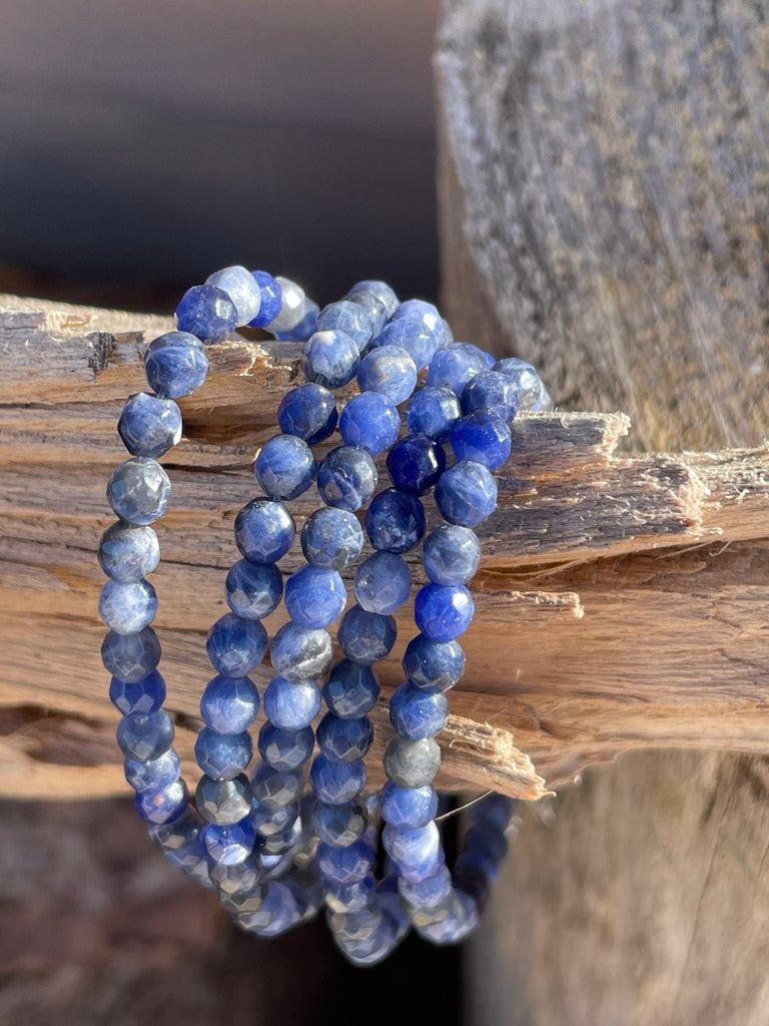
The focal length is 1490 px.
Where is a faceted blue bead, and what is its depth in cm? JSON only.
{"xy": [175, 365], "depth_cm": 13.2}
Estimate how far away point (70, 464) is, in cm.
15.1
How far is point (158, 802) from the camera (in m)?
0.14
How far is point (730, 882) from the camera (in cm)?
15.4
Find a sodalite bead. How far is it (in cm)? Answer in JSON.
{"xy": [138, 490], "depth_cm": 13.2}
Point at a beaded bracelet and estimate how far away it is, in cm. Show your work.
Pixel: (272, 806)
Edges: (334, 303), (349, 959)
Apparent span = sqrt((349 - 334)^2 + (959 - 303)^2) = 656 px
True span ≈ 6.0 cm
Distance = focal length * true span / apparent span = 1490 * 6.0 / 656 = 13.6 cm
